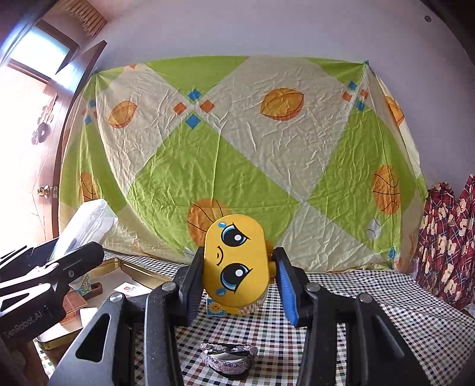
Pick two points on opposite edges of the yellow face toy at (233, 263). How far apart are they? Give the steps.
Physical size ≈ 4.1 cm
Edge pixels: (204, 262), (274, 265)
Size in the image = √((274 − 204)² + (265 − 262)²) = 70 px
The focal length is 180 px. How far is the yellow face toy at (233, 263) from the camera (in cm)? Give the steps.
Depth = focal length × physical size / size in the image = 180 × 4.1 / 70 = 10.5 cm
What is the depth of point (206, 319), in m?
0.269
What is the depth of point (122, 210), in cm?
53.2
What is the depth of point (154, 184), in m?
0.501
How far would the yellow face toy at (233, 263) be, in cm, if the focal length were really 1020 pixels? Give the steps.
Depth = focal length × physical size / size in the image = 1020 × 4.1 / 70 = 59.7 cm
